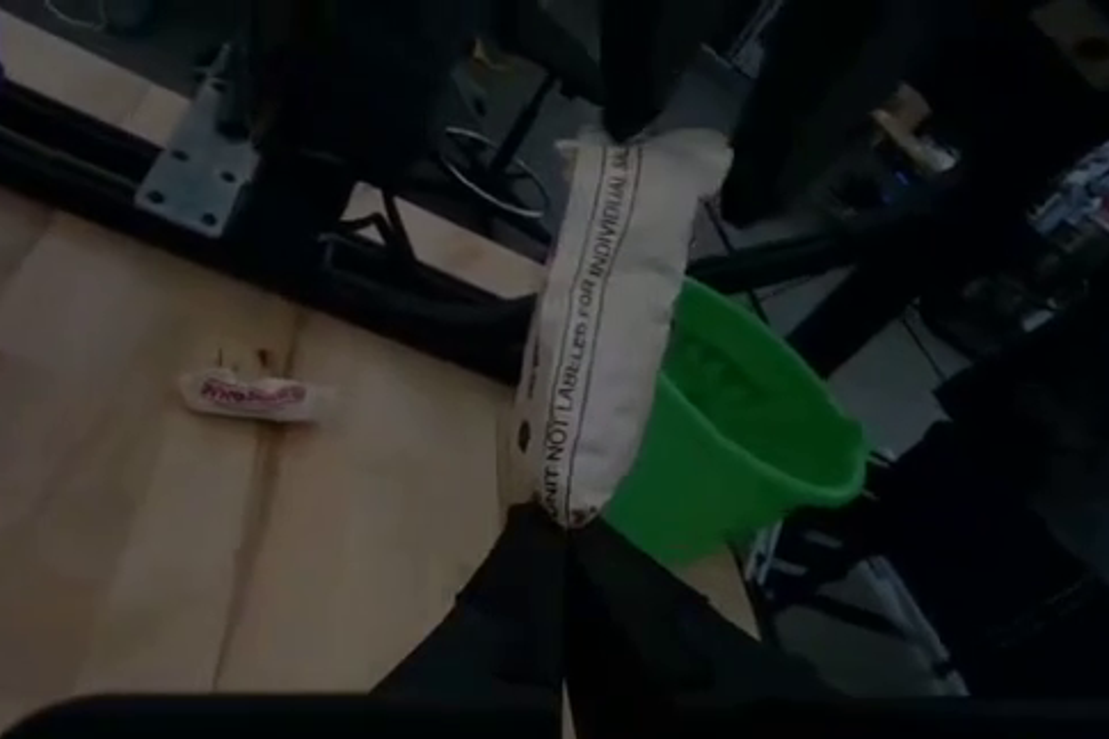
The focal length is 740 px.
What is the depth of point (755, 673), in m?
0.061
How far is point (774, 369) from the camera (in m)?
0.471
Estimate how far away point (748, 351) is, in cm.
47.4
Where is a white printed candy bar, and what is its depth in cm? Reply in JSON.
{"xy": [645, 181], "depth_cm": 10.6}
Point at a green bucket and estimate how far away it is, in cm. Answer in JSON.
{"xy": [716, 481], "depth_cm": 36.6}
